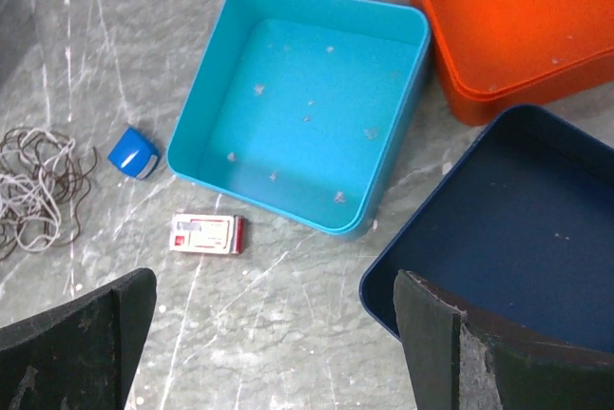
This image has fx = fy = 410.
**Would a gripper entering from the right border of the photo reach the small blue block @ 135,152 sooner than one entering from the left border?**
No

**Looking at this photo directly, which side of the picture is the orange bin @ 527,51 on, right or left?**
Right

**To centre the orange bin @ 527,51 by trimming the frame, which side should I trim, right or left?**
Left

